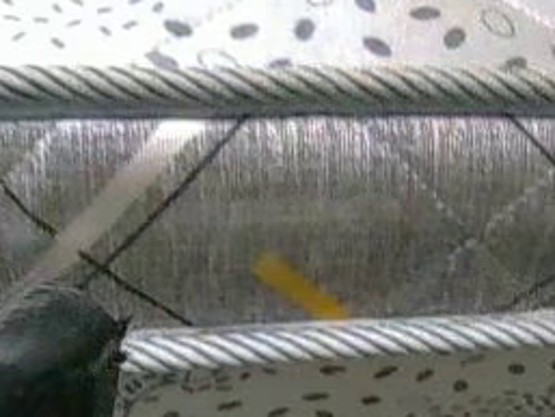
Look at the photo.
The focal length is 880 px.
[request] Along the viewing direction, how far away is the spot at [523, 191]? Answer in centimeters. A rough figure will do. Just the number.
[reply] 23
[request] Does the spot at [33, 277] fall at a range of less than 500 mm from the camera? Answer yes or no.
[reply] Yes.
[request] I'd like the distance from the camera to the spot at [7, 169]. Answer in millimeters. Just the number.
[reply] 216
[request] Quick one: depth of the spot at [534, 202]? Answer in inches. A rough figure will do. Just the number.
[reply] 9
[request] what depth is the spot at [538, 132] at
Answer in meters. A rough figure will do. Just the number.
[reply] 0.23
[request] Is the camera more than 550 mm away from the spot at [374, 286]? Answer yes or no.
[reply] No.
